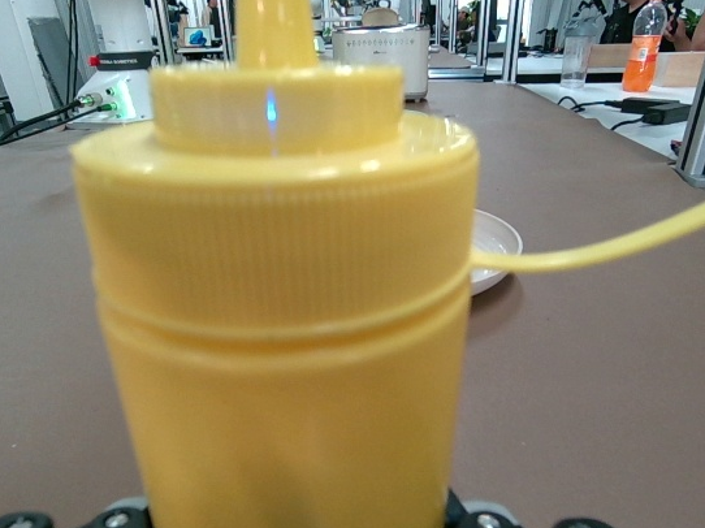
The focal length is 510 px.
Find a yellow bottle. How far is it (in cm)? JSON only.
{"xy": [280, 226], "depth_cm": 5.8}
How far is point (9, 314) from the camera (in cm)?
37.9
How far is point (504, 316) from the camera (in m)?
0.349
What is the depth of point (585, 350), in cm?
31.0
